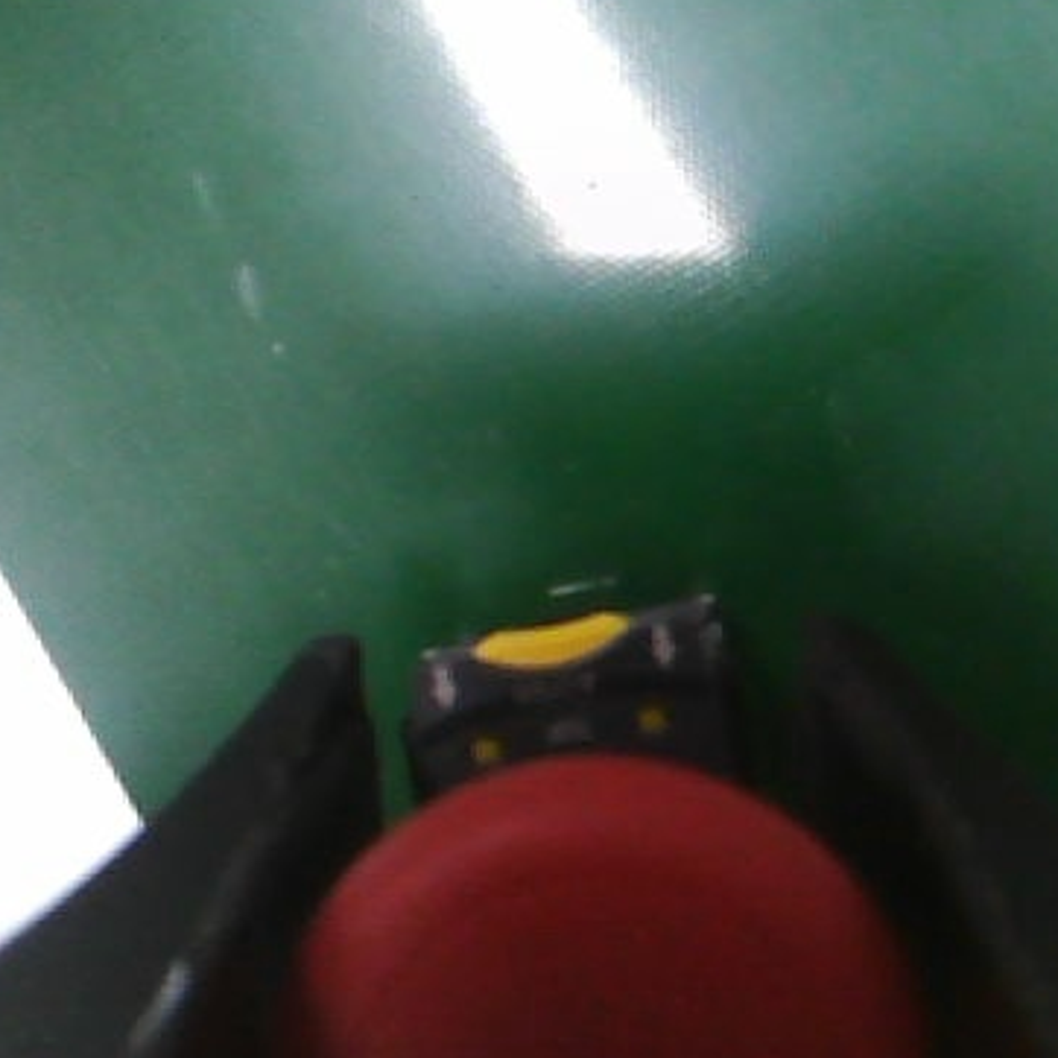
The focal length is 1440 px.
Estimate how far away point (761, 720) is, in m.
0.151
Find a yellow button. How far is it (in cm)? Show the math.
Position in the image: (527, 647)
Endpoints: (481, 657), (628, 630)
Apparent span = sqrt((628 - 481)^2 + (657 - 630)^2) = 149 px
Actual span: about 1.1 cm
Distance = focal length * actual span / apparent span = 1440 * 1.1 / 149 = 10.6 cm
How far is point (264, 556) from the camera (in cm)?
15.7
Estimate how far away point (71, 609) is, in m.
0.157
